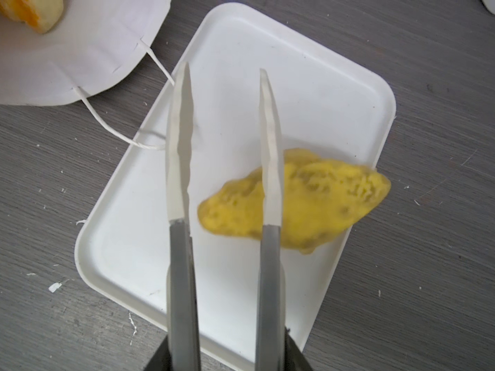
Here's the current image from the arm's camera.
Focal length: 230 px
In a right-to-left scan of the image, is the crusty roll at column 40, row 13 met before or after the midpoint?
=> After
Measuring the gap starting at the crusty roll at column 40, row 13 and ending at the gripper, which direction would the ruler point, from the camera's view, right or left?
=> Right
